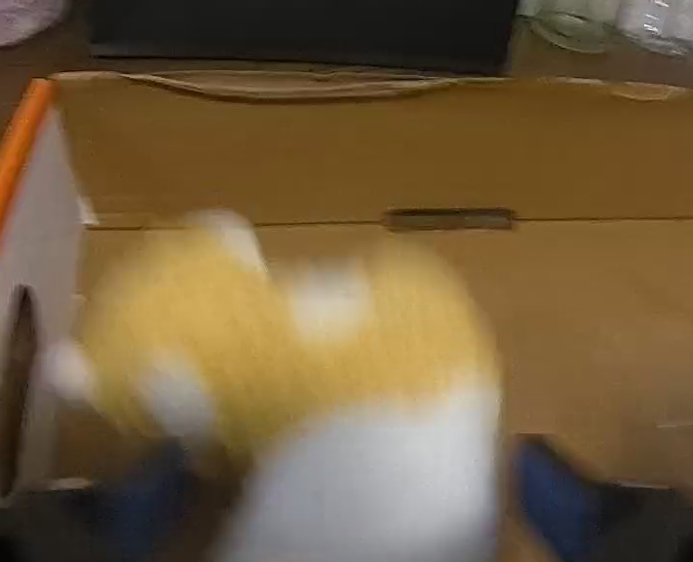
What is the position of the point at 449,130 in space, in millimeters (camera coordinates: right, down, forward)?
(41, -60, 285)

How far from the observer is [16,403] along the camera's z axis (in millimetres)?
187

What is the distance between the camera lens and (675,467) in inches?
9.07

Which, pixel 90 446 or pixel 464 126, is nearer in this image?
pixel 90 446

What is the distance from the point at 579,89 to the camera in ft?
0.915

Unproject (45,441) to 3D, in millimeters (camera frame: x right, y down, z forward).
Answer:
(-92, 49, 205)

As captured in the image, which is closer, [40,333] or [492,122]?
[40,333]

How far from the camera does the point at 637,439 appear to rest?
23.8 centimetres

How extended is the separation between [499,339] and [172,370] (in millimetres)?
155

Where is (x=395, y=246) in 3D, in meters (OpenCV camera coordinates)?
(0.020, -0.014, 0.300)

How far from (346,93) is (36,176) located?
4.58 inches

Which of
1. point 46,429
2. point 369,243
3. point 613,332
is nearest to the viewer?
point 46,429

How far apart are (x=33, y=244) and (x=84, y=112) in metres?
0.063

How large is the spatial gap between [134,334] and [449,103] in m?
0.174

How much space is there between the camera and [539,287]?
0.290 meters

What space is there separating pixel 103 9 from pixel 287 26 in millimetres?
109

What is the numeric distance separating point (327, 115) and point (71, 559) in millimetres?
218

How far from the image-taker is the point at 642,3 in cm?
47.6

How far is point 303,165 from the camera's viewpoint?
11.25 inches

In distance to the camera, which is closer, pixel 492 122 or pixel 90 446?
pixel 90 446

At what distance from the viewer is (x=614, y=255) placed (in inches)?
12.19

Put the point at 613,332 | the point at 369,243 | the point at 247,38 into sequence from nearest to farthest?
the point at 613,332, the point at 369,243, the point at 247,38

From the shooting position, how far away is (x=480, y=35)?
0.417 metres
